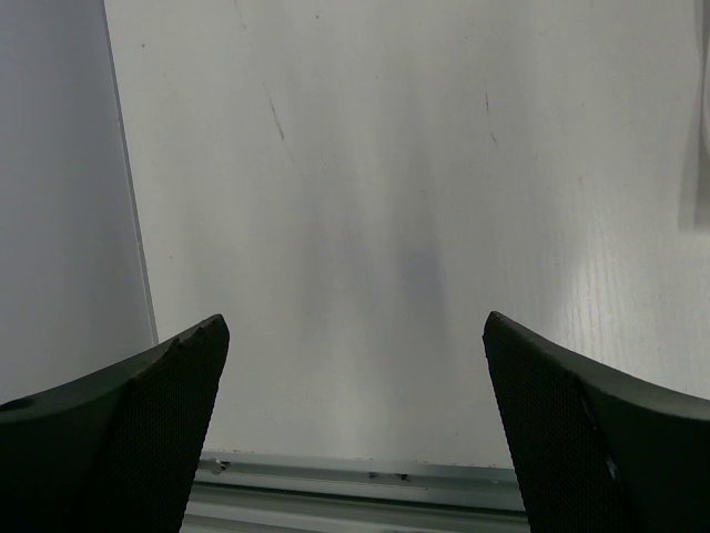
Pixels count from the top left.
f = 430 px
The distance between the lens and the point at (434,29) is 22.6 cm.
The image puts the point at (317,440) at a depth of 27.9 cm.
Seen from the camera, the point at (34,373) lies at a depth of 29.4 cm.
From the viewpoint of this photo, the point at (170,378) is 10.4 cm away.
The camera is separated from the point at (259,418) by 29.4 cm.
Measured from the camera, the point at (366,36) is 23.9 cm away.
The distance of the point at (259,418) from the point at (34,373) is about 15.7 cm.
The point at (33,272) appears at a camera distance of 29.9 cm.
